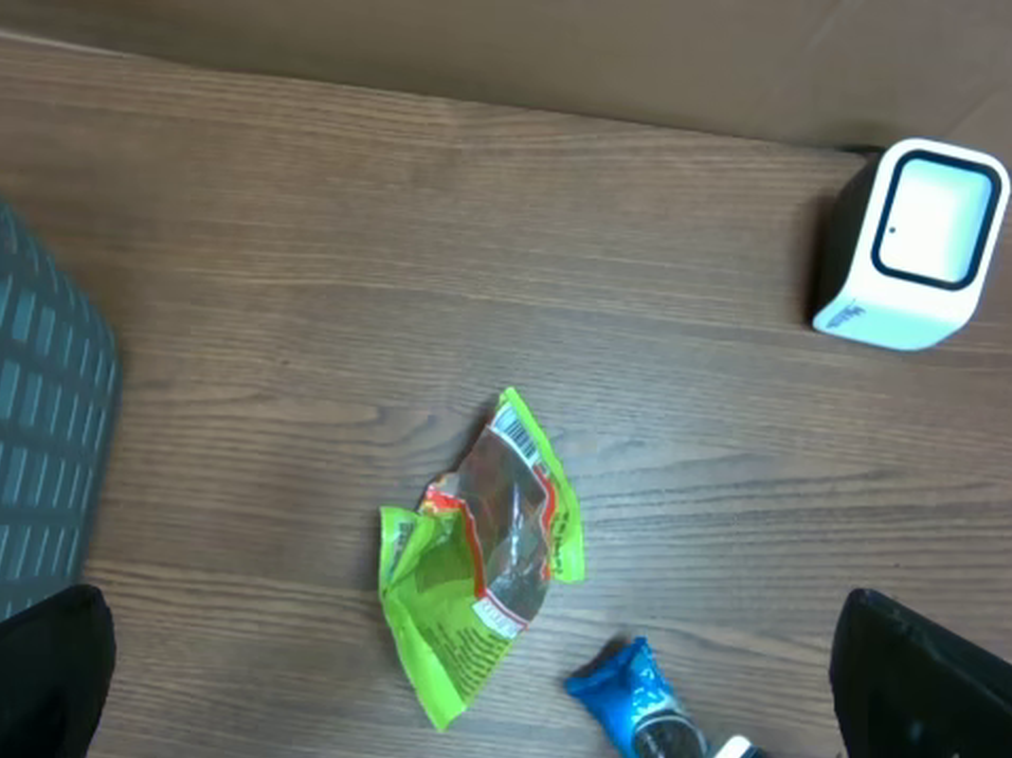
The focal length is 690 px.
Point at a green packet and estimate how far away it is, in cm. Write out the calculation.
Position in the image: (477, 551)
Endpoints: (394, 637), (565, 472)
Size in the image = sqrt((565 - 394)^2 + (637 - 472)^2) = 238 px
Physical size ≈ 14.9 cm
Distance = focal length * physical size / size in the image = 690 * 14.9 / 238 = 43.2 cm
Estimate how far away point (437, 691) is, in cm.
41.1
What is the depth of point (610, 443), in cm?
48.5
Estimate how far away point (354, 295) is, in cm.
50.2
